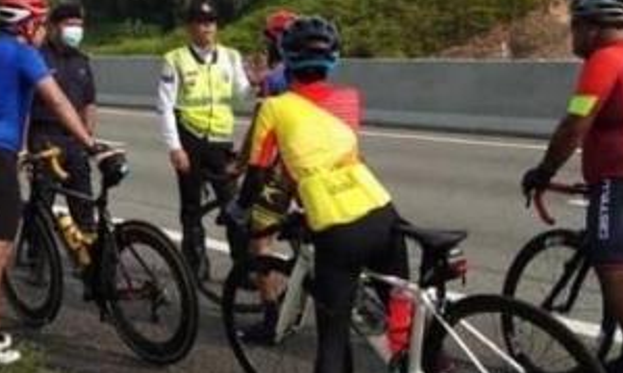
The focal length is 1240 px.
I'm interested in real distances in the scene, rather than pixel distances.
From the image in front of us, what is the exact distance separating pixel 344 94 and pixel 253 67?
227 cm

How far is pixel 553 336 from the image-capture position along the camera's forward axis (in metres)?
4.49

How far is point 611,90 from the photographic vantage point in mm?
4836

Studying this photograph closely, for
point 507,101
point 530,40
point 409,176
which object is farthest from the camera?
point 530,40

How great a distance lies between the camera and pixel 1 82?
5.67 metres

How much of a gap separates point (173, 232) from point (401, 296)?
488 cm

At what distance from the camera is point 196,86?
7270 mm

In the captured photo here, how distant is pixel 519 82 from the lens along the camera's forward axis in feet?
61.2

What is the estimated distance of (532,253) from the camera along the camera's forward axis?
600cm

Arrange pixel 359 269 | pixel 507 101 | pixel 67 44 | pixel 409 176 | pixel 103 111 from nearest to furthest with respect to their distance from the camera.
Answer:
pixel 359 269 → pixel 67 44 → pixel 409 176 → pixel 507 101 → pixel 103 111

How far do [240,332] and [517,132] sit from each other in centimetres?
1299

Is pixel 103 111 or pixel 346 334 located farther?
pixel 103 111

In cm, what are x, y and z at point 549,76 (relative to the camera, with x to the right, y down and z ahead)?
(338, -158, 1823)

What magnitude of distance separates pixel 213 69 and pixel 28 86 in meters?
1.79

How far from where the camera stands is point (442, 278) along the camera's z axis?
4.66 meters

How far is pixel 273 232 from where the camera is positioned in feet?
18.4

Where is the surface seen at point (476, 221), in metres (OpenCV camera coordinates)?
(1.28, 0.28, 9.87)

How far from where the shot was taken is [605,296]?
504 centimetres

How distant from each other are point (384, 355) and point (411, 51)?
2893 cm

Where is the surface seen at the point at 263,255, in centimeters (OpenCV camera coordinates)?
(-22, 31, 556)

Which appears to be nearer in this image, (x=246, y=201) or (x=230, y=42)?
(x=246, y=201)

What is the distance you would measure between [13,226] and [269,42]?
1811 millimetres

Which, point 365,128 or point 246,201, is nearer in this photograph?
point 246,201
